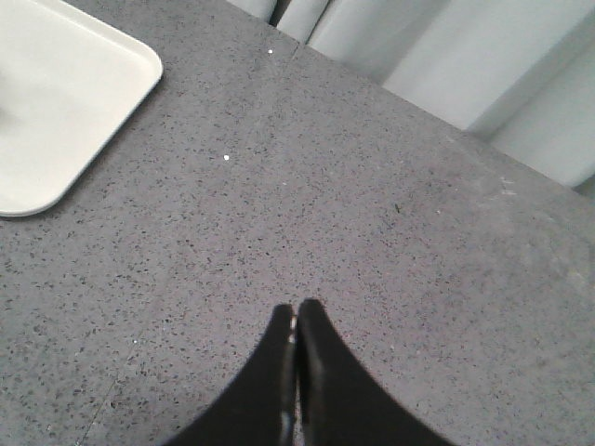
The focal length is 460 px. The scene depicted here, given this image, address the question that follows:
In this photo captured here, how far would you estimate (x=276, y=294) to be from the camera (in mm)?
356

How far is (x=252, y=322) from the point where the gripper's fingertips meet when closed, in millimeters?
226

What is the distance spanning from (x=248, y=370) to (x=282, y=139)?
389 mm

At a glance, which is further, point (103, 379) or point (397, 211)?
point (397, 211)

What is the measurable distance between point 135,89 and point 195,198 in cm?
12.2

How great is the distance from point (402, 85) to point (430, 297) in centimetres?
31.2

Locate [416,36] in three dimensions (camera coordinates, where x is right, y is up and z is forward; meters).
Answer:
(0.148, 0.214, 0.561)

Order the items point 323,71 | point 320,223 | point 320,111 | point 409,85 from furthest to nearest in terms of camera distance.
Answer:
point 409,85 → point 323,71 → point 320,111 → point 320,223

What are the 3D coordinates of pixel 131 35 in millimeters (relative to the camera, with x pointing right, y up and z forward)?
(-161, 174, 455)

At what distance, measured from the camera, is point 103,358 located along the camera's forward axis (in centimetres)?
28.4

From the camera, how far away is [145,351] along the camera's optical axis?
29.5 cm

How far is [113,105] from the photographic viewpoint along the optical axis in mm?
394

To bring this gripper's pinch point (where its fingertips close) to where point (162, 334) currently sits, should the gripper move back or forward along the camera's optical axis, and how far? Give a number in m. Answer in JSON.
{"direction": "forward", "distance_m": 0.189}

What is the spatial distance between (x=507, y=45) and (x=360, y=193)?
248 millimetres

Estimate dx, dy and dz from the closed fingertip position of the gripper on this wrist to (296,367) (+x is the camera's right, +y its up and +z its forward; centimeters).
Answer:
(-0.3, 0.3, -3.0)

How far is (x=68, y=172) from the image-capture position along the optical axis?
342mm

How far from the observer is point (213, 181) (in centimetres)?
39.3

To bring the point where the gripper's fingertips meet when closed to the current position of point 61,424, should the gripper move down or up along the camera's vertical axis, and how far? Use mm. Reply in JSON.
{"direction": "down", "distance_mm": 86}

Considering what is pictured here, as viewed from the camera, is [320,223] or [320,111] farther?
[320,111]

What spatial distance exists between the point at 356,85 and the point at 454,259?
0.241 metres

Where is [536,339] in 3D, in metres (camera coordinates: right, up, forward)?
(0.230, -0.121, 0.439)

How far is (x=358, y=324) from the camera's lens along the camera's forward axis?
370mm

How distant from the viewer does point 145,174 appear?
37.0 cm

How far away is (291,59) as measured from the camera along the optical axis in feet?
1.766

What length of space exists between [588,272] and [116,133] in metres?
0.525

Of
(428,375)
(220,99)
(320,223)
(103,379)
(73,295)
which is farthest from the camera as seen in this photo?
(220,99)

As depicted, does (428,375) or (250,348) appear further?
(428,375)
